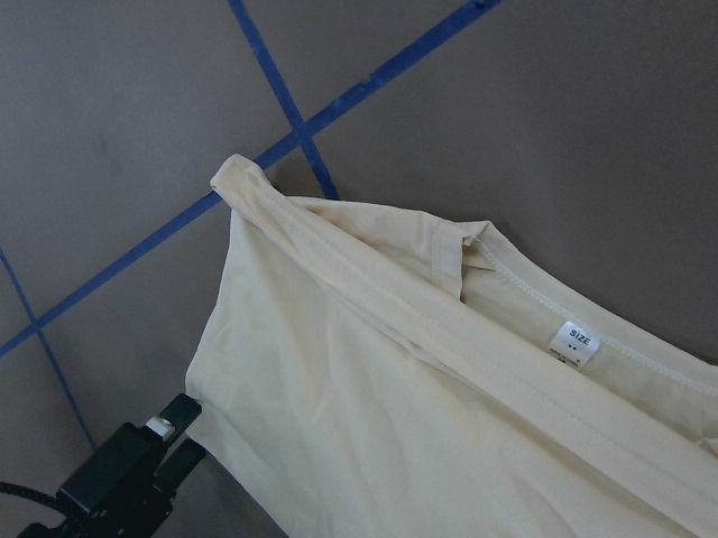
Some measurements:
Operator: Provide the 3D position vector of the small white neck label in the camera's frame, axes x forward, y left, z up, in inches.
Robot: [10.8, -4.4, -1.6]
